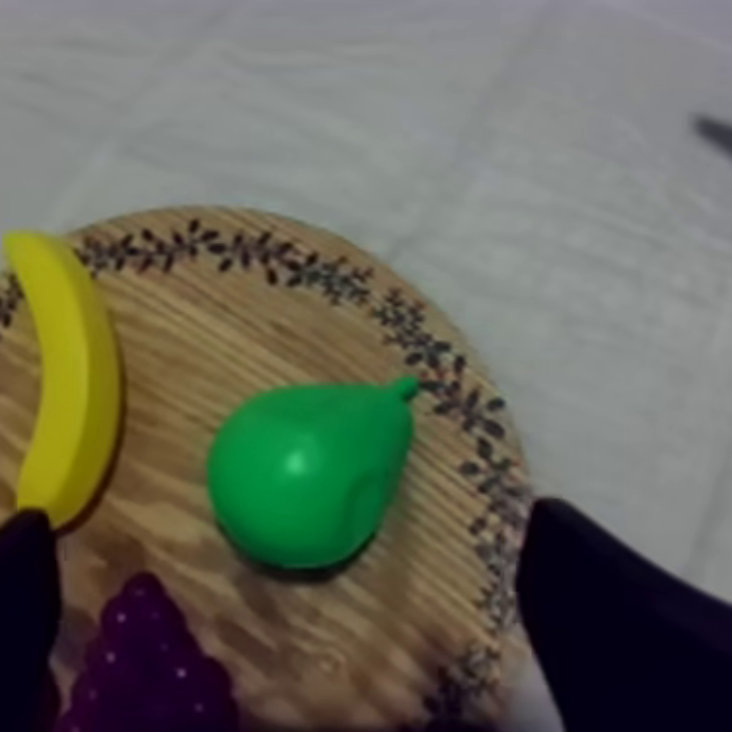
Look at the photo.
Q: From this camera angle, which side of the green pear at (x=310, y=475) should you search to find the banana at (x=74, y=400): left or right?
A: left
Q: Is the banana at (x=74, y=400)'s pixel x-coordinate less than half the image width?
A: yes
